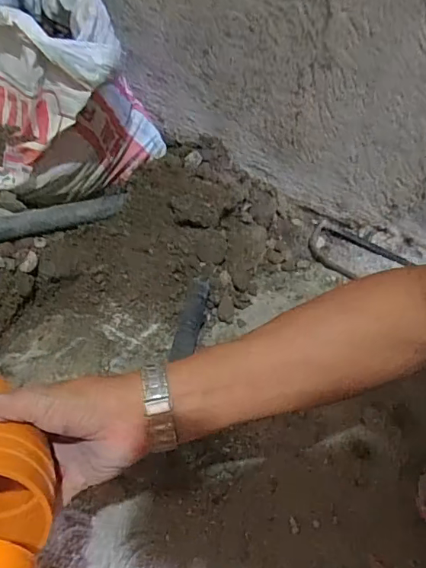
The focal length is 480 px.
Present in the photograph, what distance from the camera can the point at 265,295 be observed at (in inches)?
28.22

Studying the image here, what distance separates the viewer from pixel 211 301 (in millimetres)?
687

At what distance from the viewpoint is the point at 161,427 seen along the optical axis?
13.75 inches

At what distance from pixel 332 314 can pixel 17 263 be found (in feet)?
1.57

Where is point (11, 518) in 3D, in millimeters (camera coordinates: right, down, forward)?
(-148, 173, 337)

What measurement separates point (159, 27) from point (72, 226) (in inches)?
12.96

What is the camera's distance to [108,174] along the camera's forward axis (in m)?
0.80

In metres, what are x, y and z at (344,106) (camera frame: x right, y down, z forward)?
(0.177, -0.237, 0.679)

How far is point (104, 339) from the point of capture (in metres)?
0.67

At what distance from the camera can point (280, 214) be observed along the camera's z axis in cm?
82.8

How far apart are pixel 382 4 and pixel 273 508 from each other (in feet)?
1.90

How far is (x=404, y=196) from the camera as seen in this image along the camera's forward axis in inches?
28.14

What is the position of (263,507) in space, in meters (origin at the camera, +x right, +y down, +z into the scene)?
(0.057, 0.257, 0.532)

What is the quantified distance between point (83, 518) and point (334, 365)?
0.35 meters

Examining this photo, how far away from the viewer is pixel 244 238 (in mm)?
745

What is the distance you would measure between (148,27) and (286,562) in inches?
30.10

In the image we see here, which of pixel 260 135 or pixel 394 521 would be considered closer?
pixel 394 521

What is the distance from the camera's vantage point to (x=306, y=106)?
711 mm

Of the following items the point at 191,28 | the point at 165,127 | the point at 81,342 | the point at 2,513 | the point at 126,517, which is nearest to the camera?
the point at 2,513

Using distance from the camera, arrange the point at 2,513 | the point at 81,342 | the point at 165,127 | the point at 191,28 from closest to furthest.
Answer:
the point at 2,513, the point at 81,342, the point at 191,28, the point at 165,127

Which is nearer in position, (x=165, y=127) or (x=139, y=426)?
(x=139, y=426)

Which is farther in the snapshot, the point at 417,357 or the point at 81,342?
the point at 81,342

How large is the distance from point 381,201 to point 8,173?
0.54 metres
